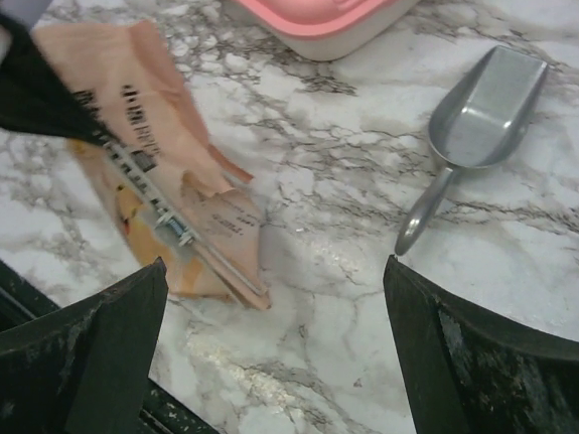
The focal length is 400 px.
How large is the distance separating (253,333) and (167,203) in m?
0.182

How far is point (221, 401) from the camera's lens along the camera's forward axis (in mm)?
385

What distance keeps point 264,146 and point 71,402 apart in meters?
0.393

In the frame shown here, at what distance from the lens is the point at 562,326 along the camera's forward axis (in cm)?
32.9

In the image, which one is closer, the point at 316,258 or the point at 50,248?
the point at 316,258

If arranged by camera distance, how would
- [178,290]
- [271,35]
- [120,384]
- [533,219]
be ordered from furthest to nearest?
1. [271,35]
2. [533,219]
3. [178,290]
4. [120,384]

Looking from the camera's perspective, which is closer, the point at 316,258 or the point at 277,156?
the point at 316,258

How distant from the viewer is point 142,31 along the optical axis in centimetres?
31.8

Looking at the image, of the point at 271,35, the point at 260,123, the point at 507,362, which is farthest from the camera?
the point at 271,35

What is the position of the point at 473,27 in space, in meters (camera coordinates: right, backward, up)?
(0.204, -0.433, 0.209)

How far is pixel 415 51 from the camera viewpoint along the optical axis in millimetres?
442

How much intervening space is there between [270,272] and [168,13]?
16.19 inches

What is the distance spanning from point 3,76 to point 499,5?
1.550 feet

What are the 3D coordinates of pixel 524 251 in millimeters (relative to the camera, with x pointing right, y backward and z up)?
(212, -354, -31)

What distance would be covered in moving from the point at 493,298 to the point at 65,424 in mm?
353

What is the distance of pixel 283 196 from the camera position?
43.2cm

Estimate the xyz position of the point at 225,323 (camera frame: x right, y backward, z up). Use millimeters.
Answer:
(-67, -407, -110)

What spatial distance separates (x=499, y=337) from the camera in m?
0.076

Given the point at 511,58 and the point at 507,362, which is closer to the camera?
the point at 507,362

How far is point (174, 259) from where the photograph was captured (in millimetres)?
304

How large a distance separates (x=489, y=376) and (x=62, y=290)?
51.1 centimetres

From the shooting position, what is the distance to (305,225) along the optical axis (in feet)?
1.365

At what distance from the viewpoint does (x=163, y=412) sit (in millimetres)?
400
